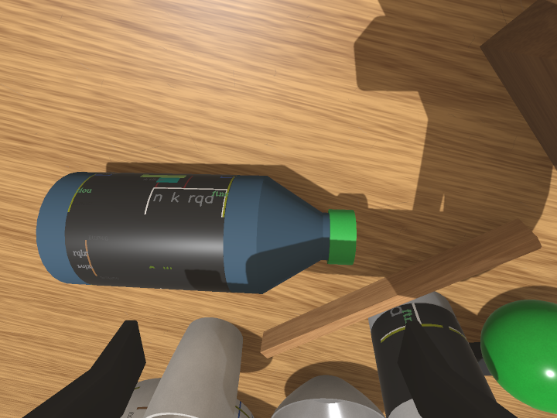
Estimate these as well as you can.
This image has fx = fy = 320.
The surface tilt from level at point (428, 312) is 90 degrees.
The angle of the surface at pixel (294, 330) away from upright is 0 degrees.
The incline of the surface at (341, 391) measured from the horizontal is 55 degrees.
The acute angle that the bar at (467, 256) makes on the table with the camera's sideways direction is 38 degrees.
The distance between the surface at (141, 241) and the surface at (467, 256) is 0.19 m.
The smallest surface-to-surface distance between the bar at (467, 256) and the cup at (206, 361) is 0.02 m.
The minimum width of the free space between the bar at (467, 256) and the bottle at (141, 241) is 0.05 m.
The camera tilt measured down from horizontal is 59 degrees.
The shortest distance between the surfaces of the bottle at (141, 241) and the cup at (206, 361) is 0.08 m.
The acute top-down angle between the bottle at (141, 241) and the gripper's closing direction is 2 degrees.
